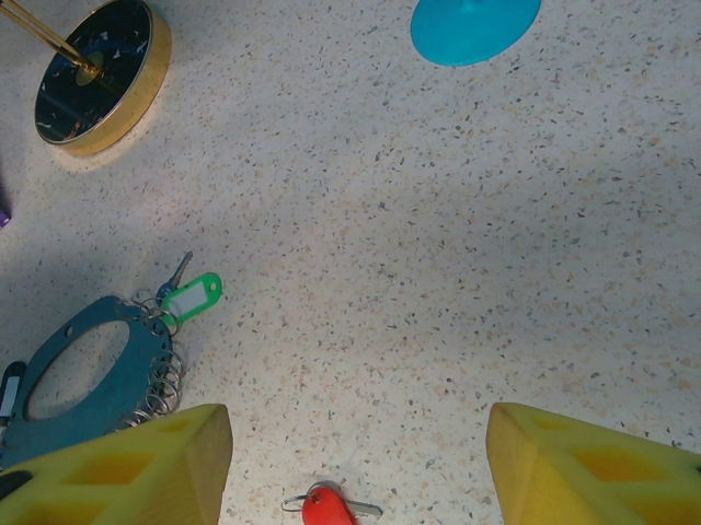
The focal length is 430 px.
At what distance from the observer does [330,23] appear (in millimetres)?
300

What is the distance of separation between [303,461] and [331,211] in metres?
0.138

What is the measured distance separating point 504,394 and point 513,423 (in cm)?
11.8

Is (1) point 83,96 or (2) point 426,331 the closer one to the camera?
(2) point 426,331

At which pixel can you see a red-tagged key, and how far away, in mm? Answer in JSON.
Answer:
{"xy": [325, 506], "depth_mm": 201}

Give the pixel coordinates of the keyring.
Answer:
[66, 410]

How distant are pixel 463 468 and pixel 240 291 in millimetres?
160

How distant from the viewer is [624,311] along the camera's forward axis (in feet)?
0.583

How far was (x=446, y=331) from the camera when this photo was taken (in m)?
0.206

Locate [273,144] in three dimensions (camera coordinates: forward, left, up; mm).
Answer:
(290, 53, 83)

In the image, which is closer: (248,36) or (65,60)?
(248,36)

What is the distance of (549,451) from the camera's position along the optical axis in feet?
0.224

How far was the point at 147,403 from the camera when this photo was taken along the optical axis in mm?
271

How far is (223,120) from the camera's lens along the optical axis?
31.9cm

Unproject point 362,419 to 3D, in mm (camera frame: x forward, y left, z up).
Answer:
(212, -5, -76)

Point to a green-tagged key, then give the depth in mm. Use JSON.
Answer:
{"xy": [192, 299], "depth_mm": 281}

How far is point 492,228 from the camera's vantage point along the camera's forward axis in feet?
0.693

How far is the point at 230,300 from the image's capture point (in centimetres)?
26.8

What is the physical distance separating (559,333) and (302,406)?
0.431ft
